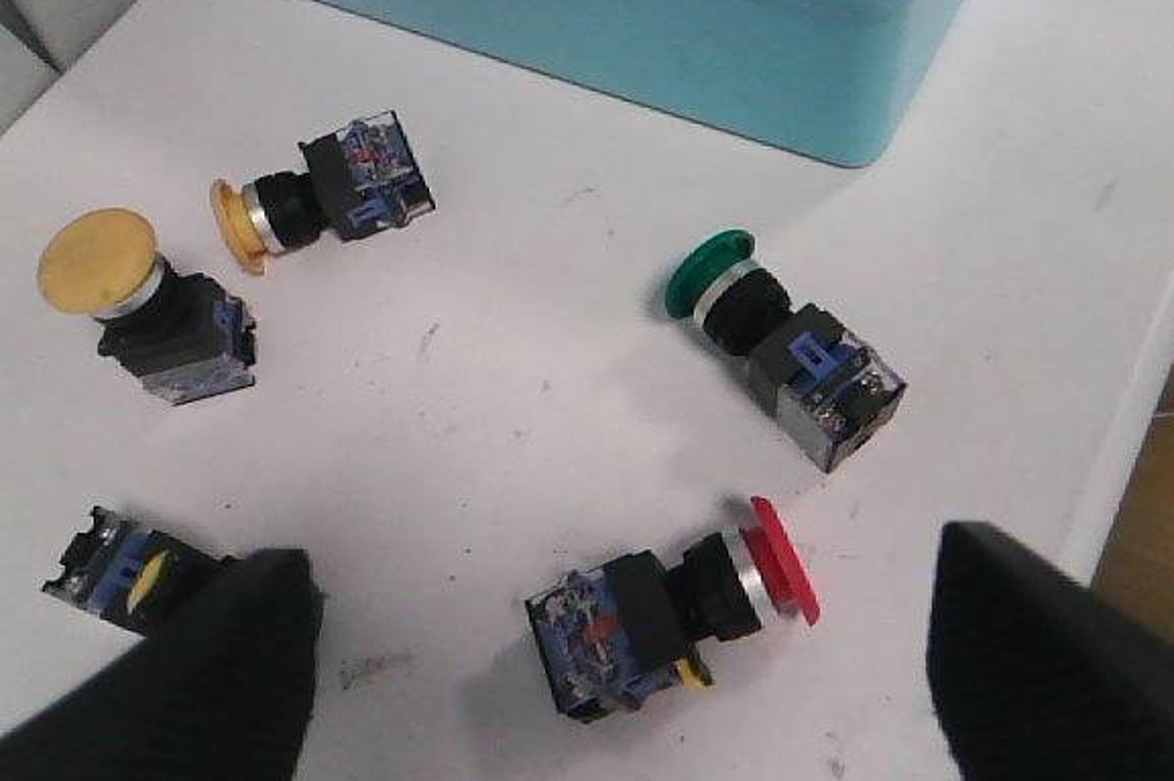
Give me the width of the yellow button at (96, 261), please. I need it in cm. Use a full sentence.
Width-wise, the yellow button at (96, 261) comes in at 3.5 centimetres.

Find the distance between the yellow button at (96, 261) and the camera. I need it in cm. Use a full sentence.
The distance between the lens and the yellow button at (96, 261) is 31.2 centimetres.

